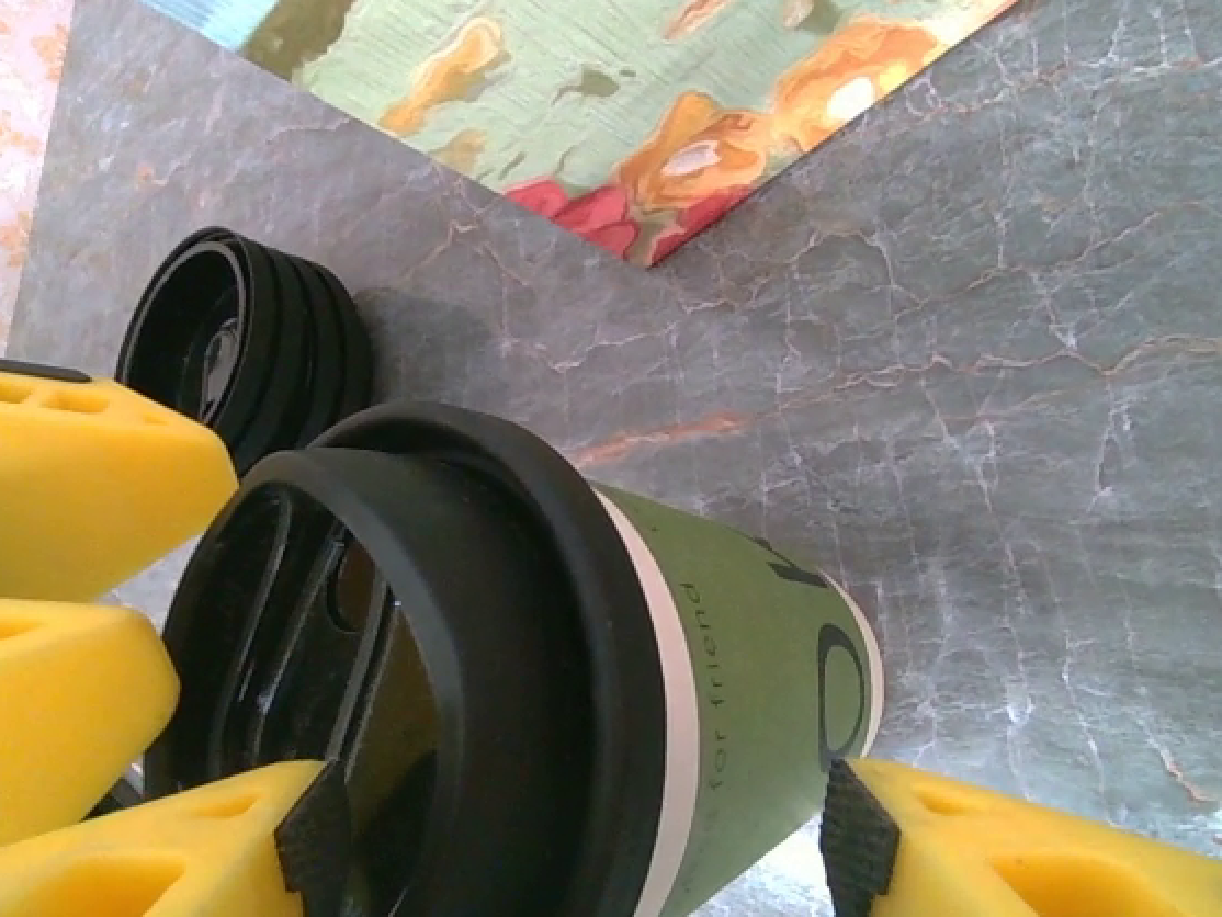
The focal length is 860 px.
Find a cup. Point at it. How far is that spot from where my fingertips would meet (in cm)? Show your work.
Where the fingertips would meet: at (585, 798), depth ≈ 9.3 cm
Cup: at (580, 692), depth ≈ 10.1 cm
Ahead = object depth - fingertip depth = 10.1 - 9.3 = 0.8 cm
Right of the fingertips ≈ -0.1 cm
Down from the fingertips ≈ -1.0 cm
Total distance = sqrt(ahead^2 + right^2 + down^2) = sqrt(0.8^2 + (-0.1)^2 + (-1.0)^2) = 1.3 cm
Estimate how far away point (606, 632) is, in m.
0.099
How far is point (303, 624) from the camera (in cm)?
12.8
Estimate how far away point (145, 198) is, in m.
0.462
